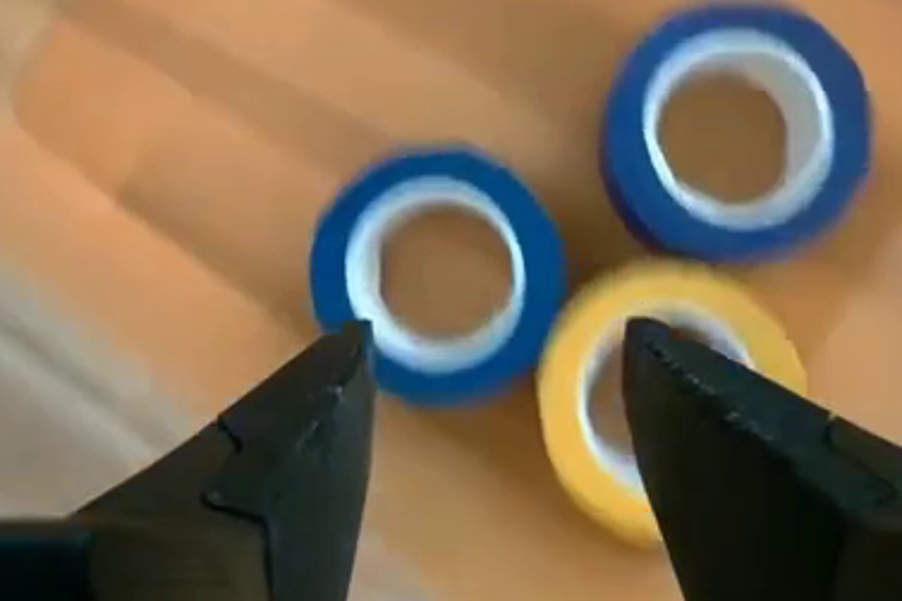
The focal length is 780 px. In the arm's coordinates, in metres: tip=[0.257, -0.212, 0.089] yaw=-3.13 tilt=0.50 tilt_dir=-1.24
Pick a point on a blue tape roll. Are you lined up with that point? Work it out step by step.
Blue tape roll: at (429, 369)
Spot straight below the gripper: (531, 333)
Error right in the image ≈ -0.025 m
Error up in the image ≈ -0.009 m
Image right, in the arm's axes = (cos(yaw), sin(yaw)) = (cos(-3.13), sin(-3.13)) = (-1.000, -0.012)
Image up, in the arm's axes = (-sin(yaw), cos(yaw)) = (0.012, -1.000)
Move = error right · image right + error up · image up = -0.025 · (-1.000, -0.012) + (-0.009) · (0.012, -1.000) = (0.025, 0.009) m
New position = tip + move = (0.257, -0.212) + (0.025, 0.009) = (0.282, -0.203) m
Distance to move = √(0.025² + 0.009²) = 0.027 m
Lined up (within 0.02 m)? 0.027 ≥ 0.02, so no
